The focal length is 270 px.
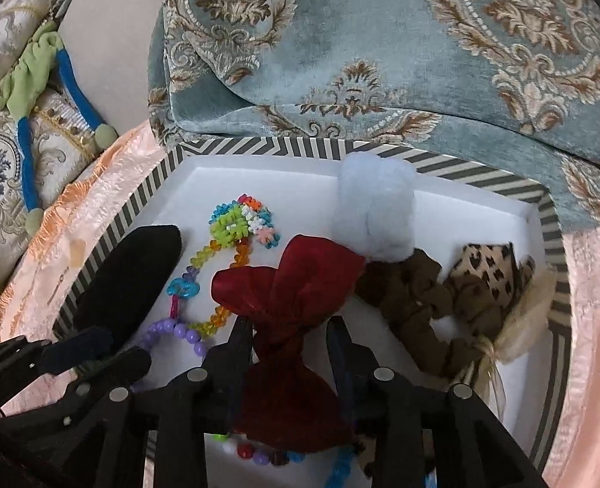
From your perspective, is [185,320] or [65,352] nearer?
[65,352]

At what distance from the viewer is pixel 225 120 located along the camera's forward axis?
0.286 m

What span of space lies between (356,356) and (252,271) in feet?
0.251

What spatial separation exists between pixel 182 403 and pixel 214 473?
91 millimetres

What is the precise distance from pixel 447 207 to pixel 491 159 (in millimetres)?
74

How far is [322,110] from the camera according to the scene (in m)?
0.231

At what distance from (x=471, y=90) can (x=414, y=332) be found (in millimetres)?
203

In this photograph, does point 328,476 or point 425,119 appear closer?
point 328,476

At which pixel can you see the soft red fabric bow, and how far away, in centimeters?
(287,291), 12.6 centimeters

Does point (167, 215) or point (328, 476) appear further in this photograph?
point (167, 215)

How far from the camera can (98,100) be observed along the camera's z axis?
1.515 ft

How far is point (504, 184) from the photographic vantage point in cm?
13.7

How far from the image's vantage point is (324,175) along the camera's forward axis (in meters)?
0.206

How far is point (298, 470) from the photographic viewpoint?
0.319 ft

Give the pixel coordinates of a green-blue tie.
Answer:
[30, 80]

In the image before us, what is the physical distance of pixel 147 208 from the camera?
0.227m

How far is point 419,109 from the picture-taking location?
19.6 centimetres

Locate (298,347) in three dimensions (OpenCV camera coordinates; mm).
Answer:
(0, 48, 118)

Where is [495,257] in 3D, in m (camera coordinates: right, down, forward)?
(0.112, 0.006, 0.122)
